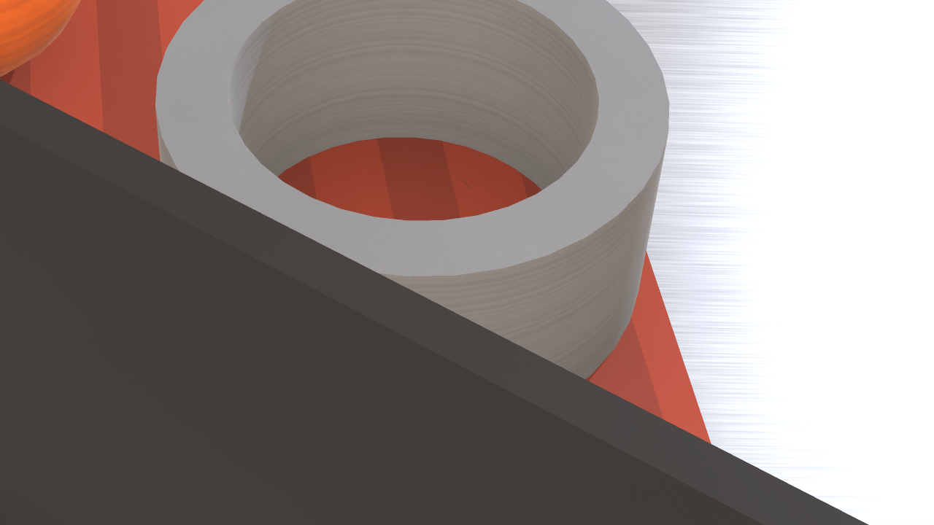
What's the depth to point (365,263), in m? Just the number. 0.333
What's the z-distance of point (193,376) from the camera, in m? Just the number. 0.261
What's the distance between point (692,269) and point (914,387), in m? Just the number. 0.056
